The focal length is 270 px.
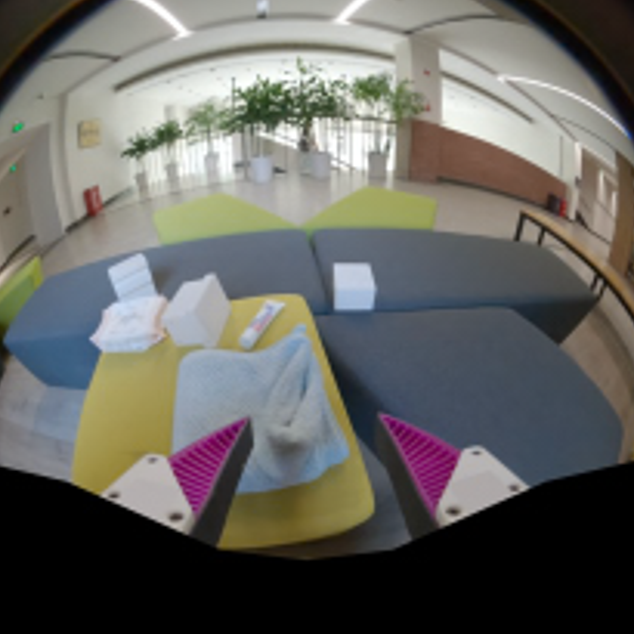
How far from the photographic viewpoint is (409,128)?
10.863ft

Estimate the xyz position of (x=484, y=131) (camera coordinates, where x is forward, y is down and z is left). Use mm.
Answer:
(3312, -3419, -3159)

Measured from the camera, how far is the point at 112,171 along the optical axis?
13.289ft

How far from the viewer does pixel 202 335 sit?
0.497m

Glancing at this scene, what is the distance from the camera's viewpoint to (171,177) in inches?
190.18

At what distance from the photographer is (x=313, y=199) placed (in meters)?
2.907

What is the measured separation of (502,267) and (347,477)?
88.7 centimetres

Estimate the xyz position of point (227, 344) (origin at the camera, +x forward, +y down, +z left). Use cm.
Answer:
(51.6, 5.5, 17.7)

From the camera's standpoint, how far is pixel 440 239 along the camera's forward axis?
0.936 meters

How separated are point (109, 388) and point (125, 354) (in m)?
0.095

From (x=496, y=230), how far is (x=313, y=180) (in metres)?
2.614

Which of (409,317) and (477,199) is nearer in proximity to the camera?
(409,317)

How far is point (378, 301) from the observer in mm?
644

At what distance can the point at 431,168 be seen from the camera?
3.700 metres

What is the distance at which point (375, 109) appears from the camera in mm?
3150

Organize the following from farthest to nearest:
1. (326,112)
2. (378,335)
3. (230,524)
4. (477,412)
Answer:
(326,112)
(378,335)
(477,412)
(230,524)

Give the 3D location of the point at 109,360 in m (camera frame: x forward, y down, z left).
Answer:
(0.463, 0.098, 0.457)

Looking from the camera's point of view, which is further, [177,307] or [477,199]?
[477,199]

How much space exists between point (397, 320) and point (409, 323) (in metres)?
0.029

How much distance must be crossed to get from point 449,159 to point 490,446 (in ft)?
15.832

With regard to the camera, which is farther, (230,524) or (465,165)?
(465,165)

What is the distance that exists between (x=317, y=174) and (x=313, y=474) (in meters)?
4.186

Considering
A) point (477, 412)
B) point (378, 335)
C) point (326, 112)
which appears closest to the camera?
point (477, 412)
